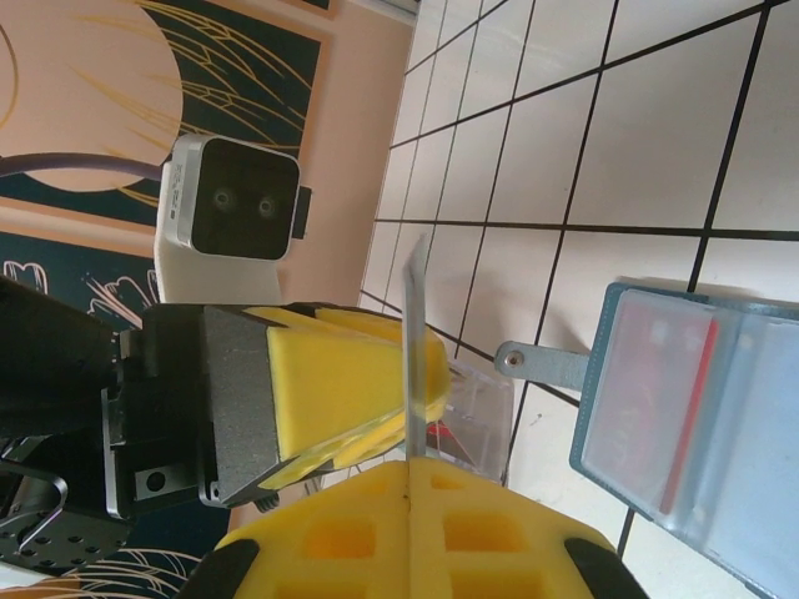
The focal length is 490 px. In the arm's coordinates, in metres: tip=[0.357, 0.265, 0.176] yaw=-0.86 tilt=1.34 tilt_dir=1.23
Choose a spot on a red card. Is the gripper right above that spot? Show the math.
Red card: pixel (664, 399)
Spot straight below the gripper: right of the picture
Error right in the picture ≈ -0.055 m
Error up in the picture ≈ 0.057 m
Picture right, in the arm's axes = (cos(yaw), sin(yaw)) = (cos(-0.86), sin(-0.86)) = (0.652, -0.758)
Picture up, in the arm's axes = (-sin(yaw), cos(yaw)) = (0.758, 0.652)
Move = error right * picture right + error up * picture up = -0.055 * (0.652, -0.758) + 0.057 * (0.758, 0.652) = (0.007, 0.079) m
New position = tip + move = (0.357, 0.265) + (0.007, 0.079) = (0.364, 0.344) m
Distance to move = sqrt(0.007^2 + 0.079^2) = 0.079 m
Lined up (within 0.02 m)? 0.079 >= 0.02, so no
